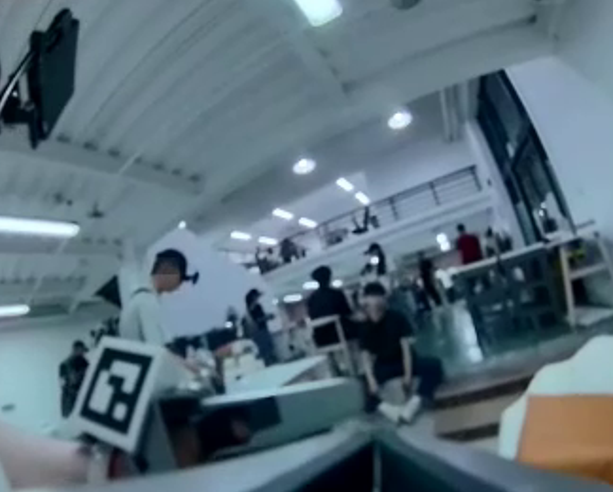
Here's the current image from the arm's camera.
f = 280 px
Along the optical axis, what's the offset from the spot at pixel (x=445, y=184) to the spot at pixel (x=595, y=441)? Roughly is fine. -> -5786 mm.
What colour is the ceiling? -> The ceiling is white.
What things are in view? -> There are several people, a cube with a black-and-white marker, ceiling lights, a dark screen-like panel, a railing and large windows.
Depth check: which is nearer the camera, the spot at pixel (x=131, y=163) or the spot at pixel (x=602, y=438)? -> The spot at pixel (x=602, y=438).
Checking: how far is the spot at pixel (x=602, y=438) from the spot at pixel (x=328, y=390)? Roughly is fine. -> 938 mm.
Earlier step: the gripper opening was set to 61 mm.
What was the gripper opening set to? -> The gripper opening was set to 61 mm.
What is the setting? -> A large, busy indoor hall
